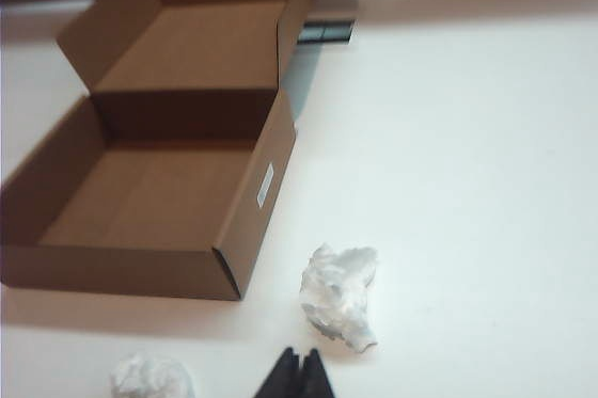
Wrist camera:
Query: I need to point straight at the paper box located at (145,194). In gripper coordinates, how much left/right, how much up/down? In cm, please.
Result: left: 18.2; down: 16.2
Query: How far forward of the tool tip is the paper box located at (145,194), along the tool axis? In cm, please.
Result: 30.6
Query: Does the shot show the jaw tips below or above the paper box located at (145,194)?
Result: below
